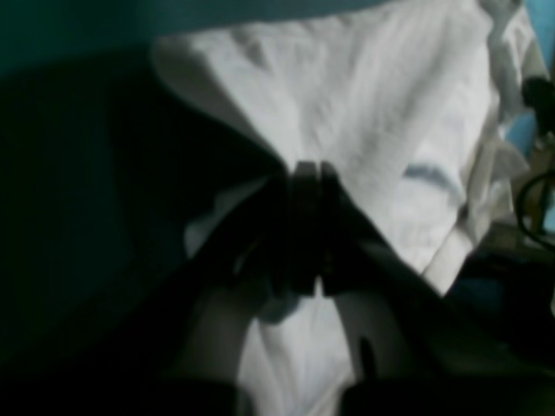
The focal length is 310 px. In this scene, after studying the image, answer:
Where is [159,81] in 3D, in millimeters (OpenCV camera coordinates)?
(-40, -44, 112)

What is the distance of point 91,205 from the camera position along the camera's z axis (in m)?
0.11

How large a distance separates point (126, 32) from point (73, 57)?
18 millimetres

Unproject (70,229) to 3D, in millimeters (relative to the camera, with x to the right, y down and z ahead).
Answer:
(-65, 7, 104)

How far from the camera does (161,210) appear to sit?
0.12m

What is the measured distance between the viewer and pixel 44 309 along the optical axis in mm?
104

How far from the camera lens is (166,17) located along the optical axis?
0.11 meters

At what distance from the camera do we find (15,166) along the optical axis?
9.2cm

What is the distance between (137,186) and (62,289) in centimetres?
4.0

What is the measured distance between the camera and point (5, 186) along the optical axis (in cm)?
9.2

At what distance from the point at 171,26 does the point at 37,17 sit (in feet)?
0.13

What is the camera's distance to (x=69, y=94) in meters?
0.10

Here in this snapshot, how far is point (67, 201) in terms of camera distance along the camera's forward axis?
0.336ft

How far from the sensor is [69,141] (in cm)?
10.0

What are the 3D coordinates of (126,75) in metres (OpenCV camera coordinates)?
(-0.049, -0.043, 0.107)
